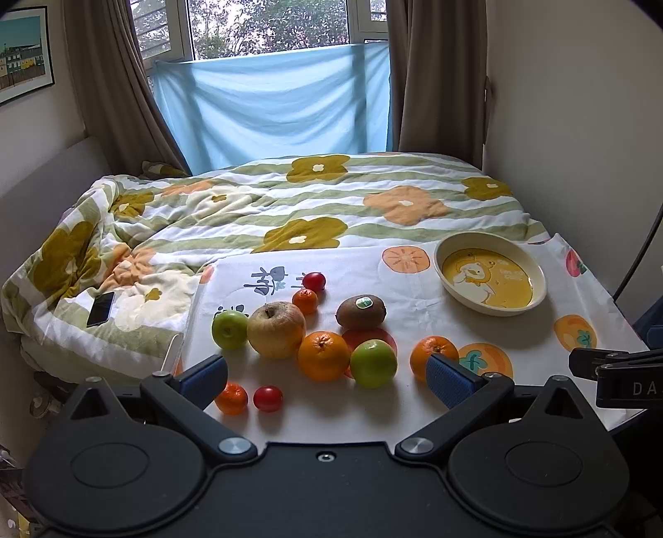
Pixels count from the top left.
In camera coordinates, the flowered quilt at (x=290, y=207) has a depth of 105 cm.
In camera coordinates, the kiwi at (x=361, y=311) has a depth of 39 cm.
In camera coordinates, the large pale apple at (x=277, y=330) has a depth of 34 cm.
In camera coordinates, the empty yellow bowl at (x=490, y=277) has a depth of 45 cm.
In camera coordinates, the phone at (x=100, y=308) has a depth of 72 cm.
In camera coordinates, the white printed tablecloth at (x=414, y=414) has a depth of 31 cm.
